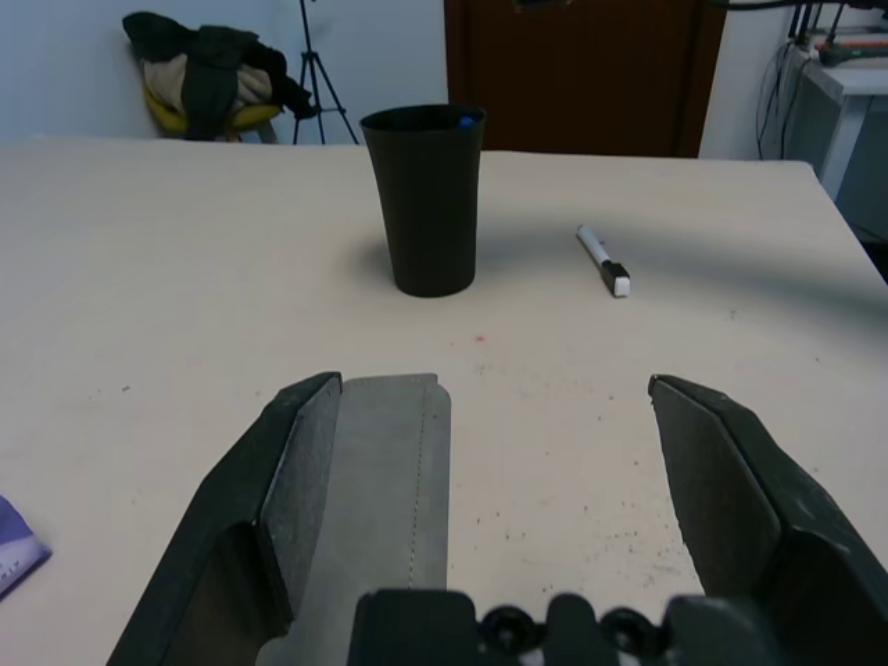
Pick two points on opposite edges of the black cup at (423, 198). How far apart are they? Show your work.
True size: about 13.2 cm
Endpoints: (423, 106), (423, 296)
Apparent size = 296 - 106 = 190 px
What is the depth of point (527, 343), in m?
0.330
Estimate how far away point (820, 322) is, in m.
0.328
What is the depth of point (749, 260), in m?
0.399
